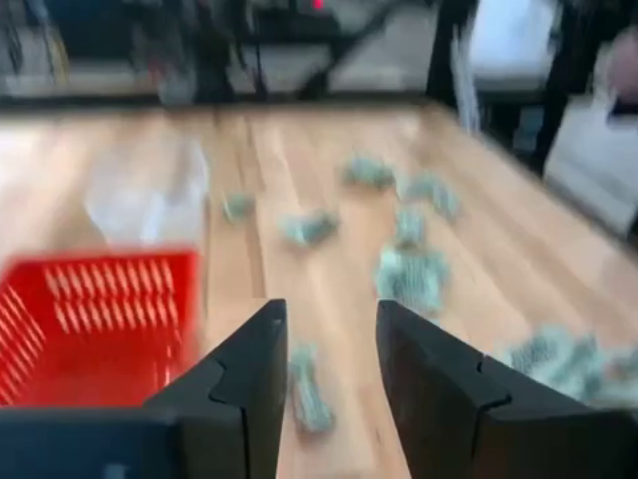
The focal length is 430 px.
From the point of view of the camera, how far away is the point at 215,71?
63.4 cm

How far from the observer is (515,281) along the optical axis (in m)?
0.32

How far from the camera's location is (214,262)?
1.025 ft

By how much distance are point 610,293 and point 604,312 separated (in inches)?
0.91

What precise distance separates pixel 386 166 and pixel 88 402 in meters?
0.34

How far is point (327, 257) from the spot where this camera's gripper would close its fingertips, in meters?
0.22

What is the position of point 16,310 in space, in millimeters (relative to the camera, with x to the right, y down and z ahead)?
(-175, 41, 237)

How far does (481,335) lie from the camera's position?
0.27 meters

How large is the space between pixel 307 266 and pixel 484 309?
123mm

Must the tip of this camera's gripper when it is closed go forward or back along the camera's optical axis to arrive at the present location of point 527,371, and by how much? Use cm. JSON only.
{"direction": "forward", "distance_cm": 13.6}

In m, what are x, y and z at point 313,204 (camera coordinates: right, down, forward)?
(-0.006, -0.031, 0.383)

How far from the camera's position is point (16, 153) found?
1.404 feet

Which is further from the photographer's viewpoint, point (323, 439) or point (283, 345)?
point (323, 439)

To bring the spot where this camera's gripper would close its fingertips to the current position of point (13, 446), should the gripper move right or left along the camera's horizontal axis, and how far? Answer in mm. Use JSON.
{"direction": "left", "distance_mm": 29}

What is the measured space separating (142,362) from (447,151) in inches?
15.07

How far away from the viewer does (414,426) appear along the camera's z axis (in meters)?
0.08

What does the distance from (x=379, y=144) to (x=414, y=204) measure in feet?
0.41

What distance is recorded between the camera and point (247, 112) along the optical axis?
54.4cm

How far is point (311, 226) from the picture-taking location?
35.5 centimetres

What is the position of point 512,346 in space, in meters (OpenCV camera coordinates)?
(0.115, 0.064, 0.262)

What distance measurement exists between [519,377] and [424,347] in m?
0.02

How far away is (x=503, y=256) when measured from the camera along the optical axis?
0.34 m

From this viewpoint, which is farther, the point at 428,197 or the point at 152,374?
the point at 428,197

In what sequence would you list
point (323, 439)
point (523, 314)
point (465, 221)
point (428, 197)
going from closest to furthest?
point (323, 439) < point (523, 314) < point (465, 221) < point (428, 197)

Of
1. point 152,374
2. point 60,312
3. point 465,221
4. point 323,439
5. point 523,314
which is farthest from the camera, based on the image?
point 465,221

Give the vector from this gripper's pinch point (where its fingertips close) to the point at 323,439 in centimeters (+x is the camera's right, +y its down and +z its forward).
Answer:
(-0.2, 7.9, 10.1)

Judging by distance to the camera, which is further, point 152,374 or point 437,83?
point 437,83
